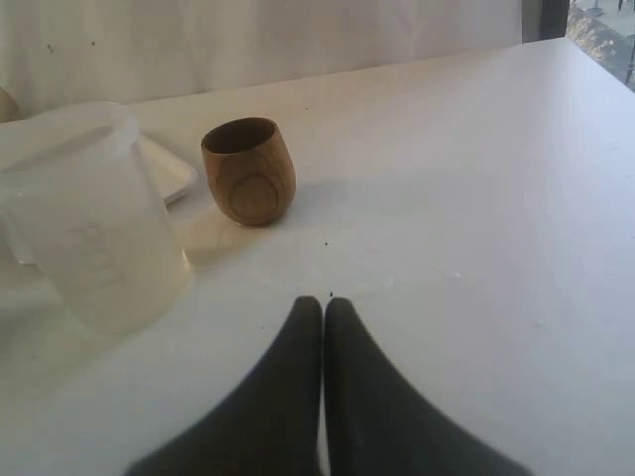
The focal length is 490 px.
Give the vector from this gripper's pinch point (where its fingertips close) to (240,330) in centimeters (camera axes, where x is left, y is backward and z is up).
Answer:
(5.8, -24.3, -5.2)

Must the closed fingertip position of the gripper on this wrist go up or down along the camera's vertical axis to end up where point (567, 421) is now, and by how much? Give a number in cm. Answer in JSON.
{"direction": "down", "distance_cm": 7.7}

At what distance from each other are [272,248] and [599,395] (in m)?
0.266

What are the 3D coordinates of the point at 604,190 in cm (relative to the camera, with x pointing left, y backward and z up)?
(-24.3, -41.6, 2.0)

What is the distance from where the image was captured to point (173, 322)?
0.384 meters

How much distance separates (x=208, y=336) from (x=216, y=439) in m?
0.315

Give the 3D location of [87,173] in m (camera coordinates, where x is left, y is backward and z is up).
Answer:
(0.145, -0.313, 0.026)

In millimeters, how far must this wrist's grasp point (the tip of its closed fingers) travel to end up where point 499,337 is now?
232

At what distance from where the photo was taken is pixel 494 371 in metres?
0.296

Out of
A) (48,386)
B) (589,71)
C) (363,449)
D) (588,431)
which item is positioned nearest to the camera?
(363,449)

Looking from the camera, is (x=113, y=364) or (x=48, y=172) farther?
(x=113, y=364)

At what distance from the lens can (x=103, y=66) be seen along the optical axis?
2.541ft

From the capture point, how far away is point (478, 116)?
57.1cm

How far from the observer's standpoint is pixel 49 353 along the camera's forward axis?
0.382 m

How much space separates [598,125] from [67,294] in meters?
0.513

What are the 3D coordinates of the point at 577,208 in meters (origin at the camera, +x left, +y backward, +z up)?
(-0.214, -0.404, 0.005)

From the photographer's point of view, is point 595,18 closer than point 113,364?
No

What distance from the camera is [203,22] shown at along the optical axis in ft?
2.408

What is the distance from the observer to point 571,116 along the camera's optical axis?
0.530 metres

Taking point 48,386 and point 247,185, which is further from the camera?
point 247,185

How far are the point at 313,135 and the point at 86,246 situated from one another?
34.1 cm

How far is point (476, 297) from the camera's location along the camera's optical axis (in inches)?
13.67

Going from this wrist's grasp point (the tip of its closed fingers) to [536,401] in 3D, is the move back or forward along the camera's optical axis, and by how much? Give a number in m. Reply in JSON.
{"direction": "forward", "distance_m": 0.156}

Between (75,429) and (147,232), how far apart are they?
138mm

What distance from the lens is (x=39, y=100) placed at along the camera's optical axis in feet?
2.644

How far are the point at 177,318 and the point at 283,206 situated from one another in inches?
5.43

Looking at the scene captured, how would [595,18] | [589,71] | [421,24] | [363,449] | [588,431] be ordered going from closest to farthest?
[363,449] → [588,431] → [589,71] → [421,24] → [595,18]
